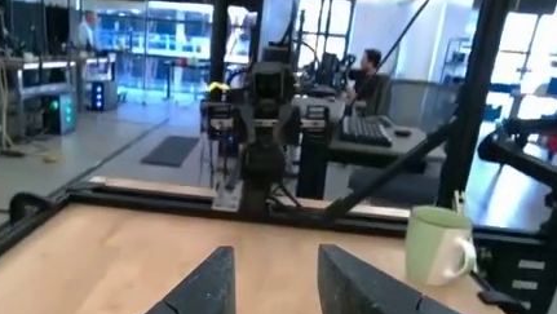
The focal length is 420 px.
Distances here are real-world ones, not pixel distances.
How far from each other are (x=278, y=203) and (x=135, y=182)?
1.196 feet

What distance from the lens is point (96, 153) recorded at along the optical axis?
441.4 centimetres

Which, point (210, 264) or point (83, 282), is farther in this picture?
point (83, 282)

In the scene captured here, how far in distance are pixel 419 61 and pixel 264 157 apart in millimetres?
4415

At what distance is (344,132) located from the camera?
1556 millimetres

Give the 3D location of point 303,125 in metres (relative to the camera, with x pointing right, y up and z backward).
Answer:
(0.035, 0.047, -0.659)

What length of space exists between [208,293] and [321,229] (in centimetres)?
80.4

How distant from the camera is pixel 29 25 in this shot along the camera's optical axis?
481.0 cm

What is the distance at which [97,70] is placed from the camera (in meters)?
5.445

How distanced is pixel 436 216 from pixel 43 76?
5.440 m

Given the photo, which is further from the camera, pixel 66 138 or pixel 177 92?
pixel 177 92

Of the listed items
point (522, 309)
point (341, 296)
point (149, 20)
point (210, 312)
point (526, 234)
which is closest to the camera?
point (210, 312)

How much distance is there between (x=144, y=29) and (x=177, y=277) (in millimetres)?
5383

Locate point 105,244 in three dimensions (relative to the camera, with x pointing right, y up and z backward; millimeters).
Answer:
(-289, -146, -664)

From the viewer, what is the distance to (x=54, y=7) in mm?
5015

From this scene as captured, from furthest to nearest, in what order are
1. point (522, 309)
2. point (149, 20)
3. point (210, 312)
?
point (149, 20) → point (522, 309) → point (210, 312)

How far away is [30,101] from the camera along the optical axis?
4.882m

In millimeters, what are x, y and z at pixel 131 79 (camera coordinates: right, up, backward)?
(-2006, 1050, -5572)

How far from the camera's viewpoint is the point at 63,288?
0.517m

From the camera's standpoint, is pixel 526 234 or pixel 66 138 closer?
pixel 526 234

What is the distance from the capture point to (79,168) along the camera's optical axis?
3853 mm

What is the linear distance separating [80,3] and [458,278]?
19.108 feet

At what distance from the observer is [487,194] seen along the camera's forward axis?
155.66 inches
